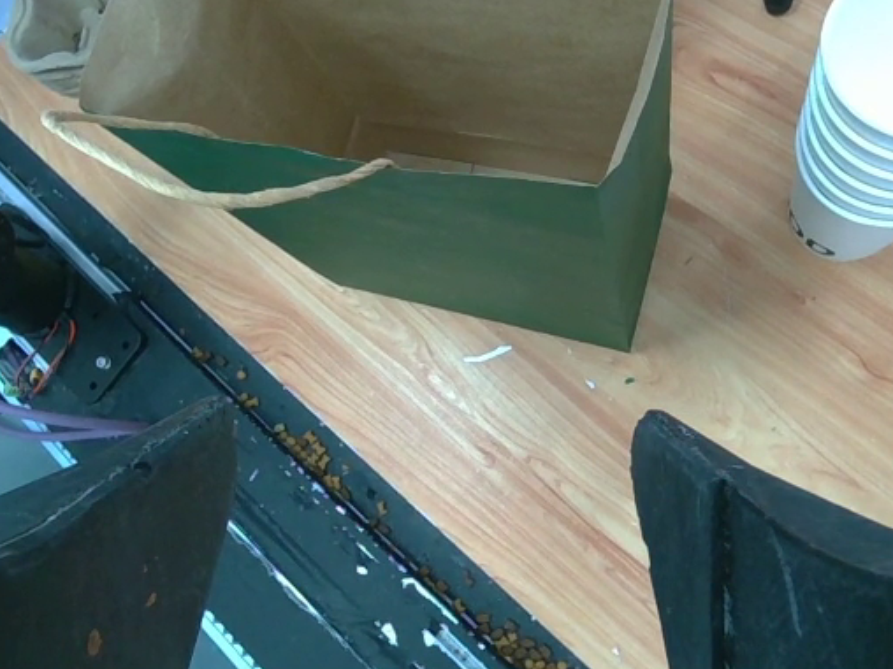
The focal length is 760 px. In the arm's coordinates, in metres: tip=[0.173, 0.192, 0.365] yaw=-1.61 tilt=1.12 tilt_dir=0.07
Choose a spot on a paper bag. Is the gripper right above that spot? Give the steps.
Paper bag: pixel (384, 71)
Spot straight below the gripper: (584, 478)
Offset right in the image ≈ -0.092 m
Offset up in the image ≈ 0.227 m
Image right, in the arm's axes = (cos(yaw), sin(yaw)) = (cos(-1.61), sin(-1.61)) = (-0.039, -0.999)
Image up, in the arm's axes = (-sin(yaw), cos(yaw)) = (0.999, -0.039)
Move = offset right × image right + offset up × image up = -0.092 × (-0.039, -0.999) + 0.227 × (0.999, -0.039) = (0.230, 0.083) m
Target = tip + move = (0.173, 0.192) + (0.230, 0.083) = (0.403, 0.275) m
Length of the move = √(0.230² + 0.083²) = 0.245 m
Lined up (within 0.02 m)? 0.245 ≥ 0.02, so no
